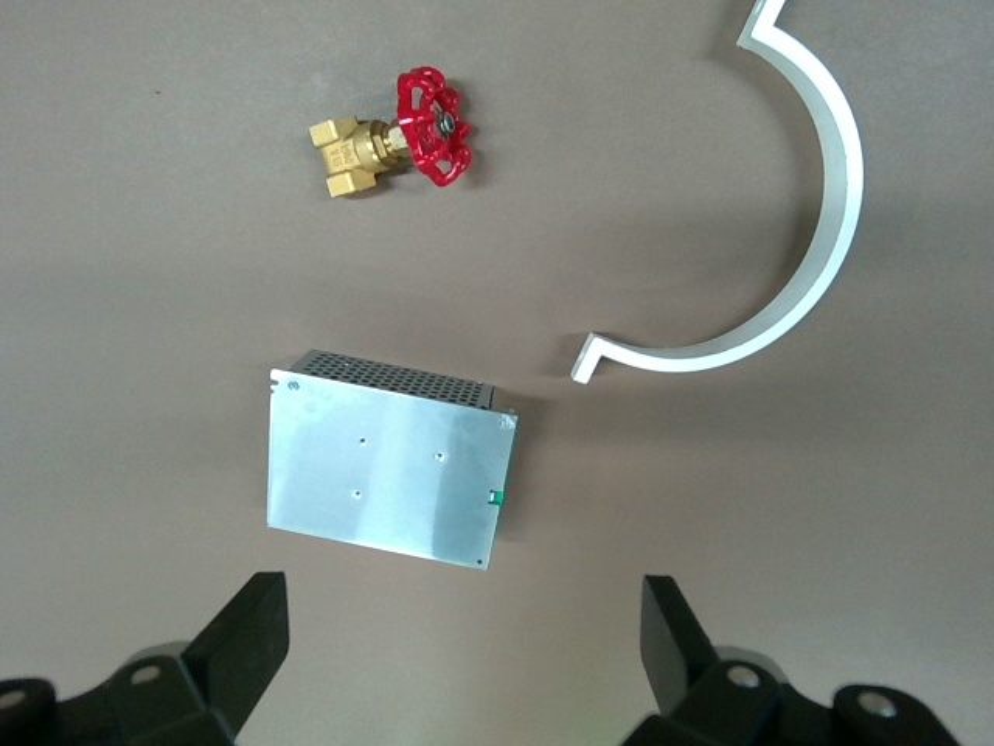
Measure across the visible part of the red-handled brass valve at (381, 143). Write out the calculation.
True span ≈ 6.8 cm
Endpoints: (325, 163), (457, 118)
Span in pixels = √((457 - 325)² + (163 - 118)²) = 139 px
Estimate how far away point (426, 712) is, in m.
0.43
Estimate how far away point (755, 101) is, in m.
0.28
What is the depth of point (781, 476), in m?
0.35
